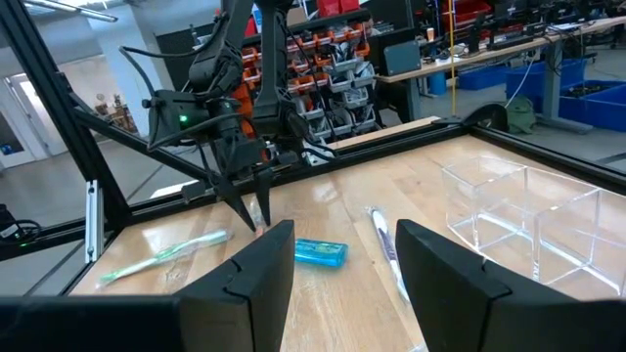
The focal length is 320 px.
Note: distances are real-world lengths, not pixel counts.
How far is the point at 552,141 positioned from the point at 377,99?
137.7 centimetres

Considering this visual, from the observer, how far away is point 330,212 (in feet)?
1.60

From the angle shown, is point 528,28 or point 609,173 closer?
point 609,173

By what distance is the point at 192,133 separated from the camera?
42.6 cm

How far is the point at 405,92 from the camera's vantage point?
250.9cm

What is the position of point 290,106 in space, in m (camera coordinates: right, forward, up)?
(-0.044, 0.592, 0.134)

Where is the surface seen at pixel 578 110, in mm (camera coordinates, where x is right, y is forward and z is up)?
(2104, 2489, 540)

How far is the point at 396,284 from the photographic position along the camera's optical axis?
0.32 metres

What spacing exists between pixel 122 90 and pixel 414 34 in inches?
177.33

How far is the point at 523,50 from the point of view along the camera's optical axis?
2.17 meters

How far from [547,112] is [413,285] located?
10.714 feet

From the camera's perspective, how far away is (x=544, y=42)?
2141 millimetres

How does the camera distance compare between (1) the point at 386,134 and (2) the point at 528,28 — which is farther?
(2) the point at 528,28

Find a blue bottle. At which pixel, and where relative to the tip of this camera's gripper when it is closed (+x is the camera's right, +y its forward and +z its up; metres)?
(336,264), offset (0.015, 0.248, -0.080)

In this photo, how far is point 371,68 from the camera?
7.012 feet

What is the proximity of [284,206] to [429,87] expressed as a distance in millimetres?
4422

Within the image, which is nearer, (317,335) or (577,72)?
(317,335)

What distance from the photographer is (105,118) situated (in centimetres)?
55.8
